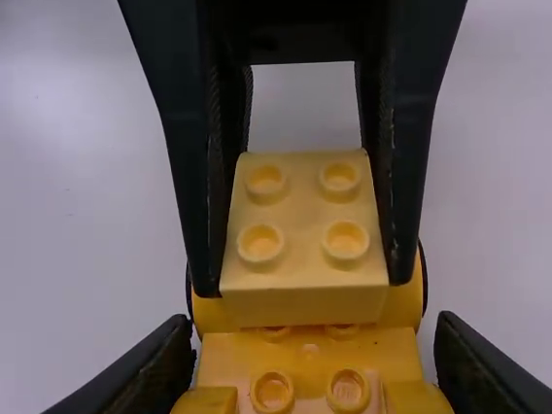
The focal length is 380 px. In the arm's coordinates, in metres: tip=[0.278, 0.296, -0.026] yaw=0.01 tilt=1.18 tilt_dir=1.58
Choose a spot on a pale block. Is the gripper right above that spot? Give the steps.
Pale block: pixel (303, 222)
Where the gripper would land: (315, 336)
Offset right in the picture: about -0.003 m
Offset up in the picture: about 0.014 m
Picture right, in the arm's axes = (cos(yaw), sin(yaw)) = (cos(0.01), sin(0.01)) = (1.000, 0.010)
Picture up, in the arm's axes = (-sin(yaw), cos(yaw)) = (-0.010, 1.000)
Move = offset right * picture right + offset up * picture up = -0.003 * (1.000, 0.010) + 0.014 * (-0.010, 1.000) = (-0.003, 0.014) m
Target = tip + move = (0.278, 0.296) + (-0.003, 0.014) = (0.275, 0.310) m
Distance to move = sqrt((-0.003)^2 + 0.014^2) = 0.014 m
Lined up (within 0.02 m)? 0.014 < 0.02, so yes
